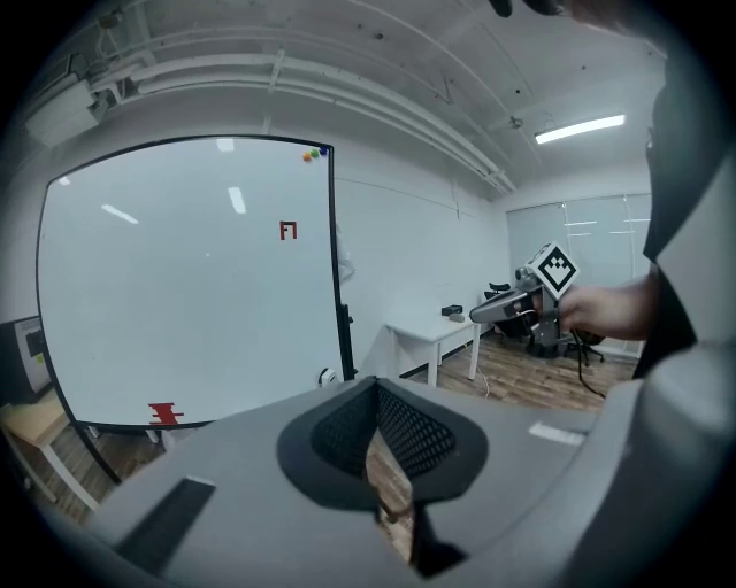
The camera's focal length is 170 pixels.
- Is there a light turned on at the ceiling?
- Yes, a long light on the ceiling is turned on.
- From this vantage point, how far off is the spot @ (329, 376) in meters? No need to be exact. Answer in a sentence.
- It's 0.5 m away.
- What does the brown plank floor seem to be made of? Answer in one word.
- Wood
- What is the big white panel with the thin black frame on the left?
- It is a whiteboard.
